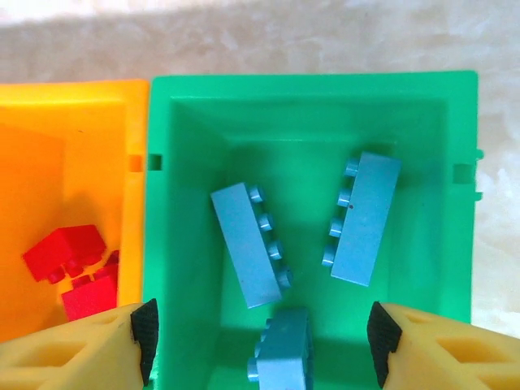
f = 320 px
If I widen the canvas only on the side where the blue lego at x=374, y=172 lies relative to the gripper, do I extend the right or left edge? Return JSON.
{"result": "right"}
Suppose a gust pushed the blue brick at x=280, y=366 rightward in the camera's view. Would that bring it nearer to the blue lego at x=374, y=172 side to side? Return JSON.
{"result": "yes"}
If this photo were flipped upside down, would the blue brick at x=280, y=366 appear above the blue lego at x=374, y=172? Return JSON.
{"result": "yes"}
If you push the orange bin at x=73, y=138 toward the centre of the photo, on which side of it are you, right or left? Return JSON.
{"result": "left"}
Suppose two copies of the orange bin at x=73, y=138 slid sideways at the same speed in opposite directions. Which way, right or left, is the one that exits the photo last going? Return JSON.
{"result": "right"}
